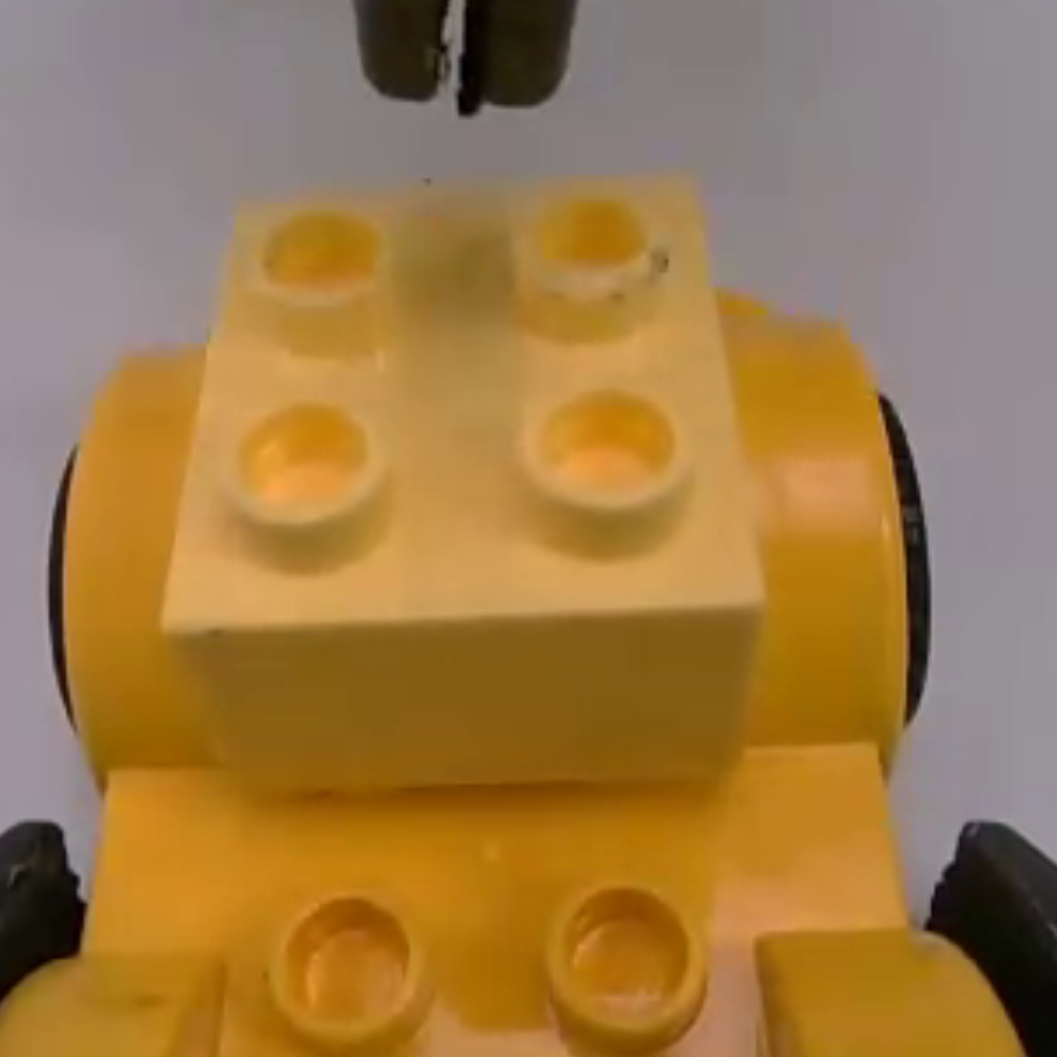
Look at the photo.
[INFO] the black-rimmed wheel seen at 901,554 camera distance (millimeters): 88
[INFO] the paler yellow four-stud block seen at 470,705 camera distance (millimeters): 78
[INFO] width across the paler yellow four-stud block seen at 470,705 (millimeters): 32
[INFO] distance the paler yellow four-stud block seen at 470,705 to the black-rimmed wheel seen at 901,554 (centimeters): 3.0
